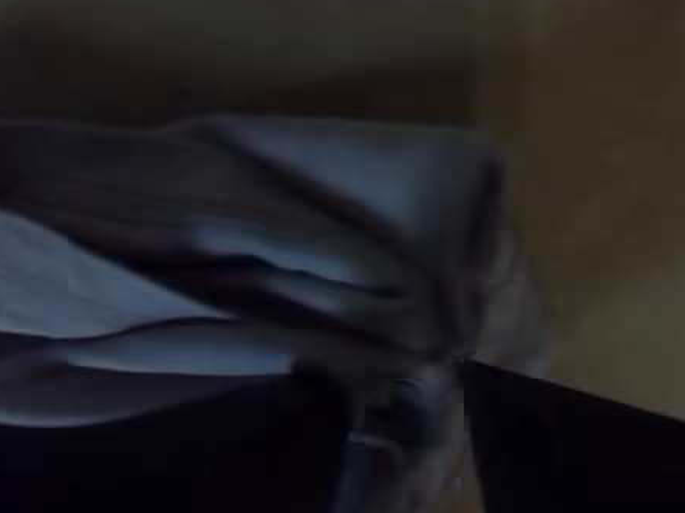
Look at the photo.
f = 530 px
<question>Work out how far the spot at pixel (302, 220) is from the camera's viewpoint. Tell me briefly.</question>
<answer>In this image, the depth of the spot at pixel (302, 220) is roughly 9.3 centimetres.</answer>
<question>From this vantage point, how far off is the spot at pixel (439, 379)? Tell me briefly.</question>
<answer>The spot at pixel (439, 379) appears at a camera distance of 10.4 centimetres.</answer>
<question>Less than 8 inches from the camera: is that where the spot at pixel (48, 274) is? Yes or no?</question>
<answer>yes</answer>
